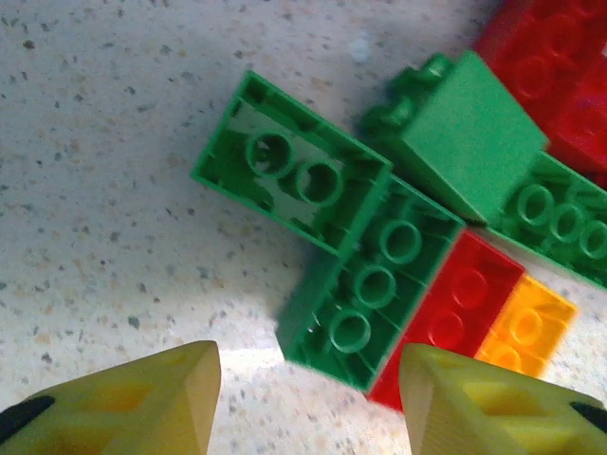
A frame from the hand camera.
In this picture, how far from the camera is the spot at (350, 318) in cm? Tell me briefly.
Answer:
I'd estimate 11.8 centimeters.
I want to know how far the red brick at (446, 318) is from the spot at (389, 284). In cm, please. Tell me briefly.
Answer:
It's about 2.6 centimeters.
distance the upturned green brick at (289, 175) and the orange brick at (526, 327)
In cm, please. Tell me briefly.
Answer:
They're about 10.4 centimeters apart.
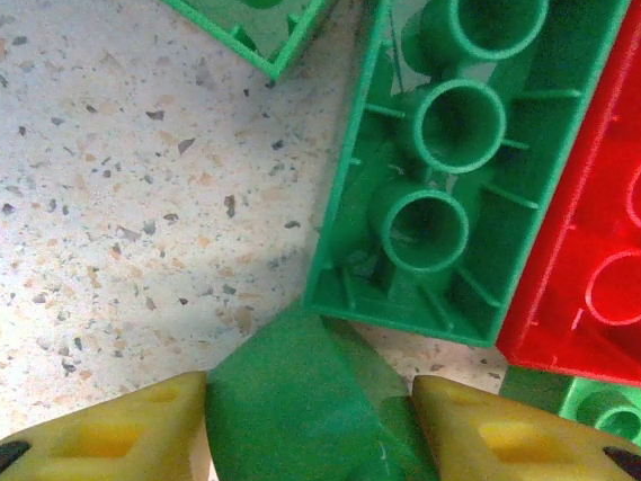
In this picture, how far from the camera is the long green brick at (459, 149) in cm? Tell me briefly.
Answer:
I'd estimate 7.4 centimeters.
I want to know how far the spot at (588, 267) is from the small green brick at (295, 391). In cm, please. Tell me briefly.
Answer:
It's about 5.2 centimeters.
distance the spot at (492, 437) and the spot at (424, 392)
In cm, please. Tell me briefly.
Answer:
They're about 1.6 centimeters apart.
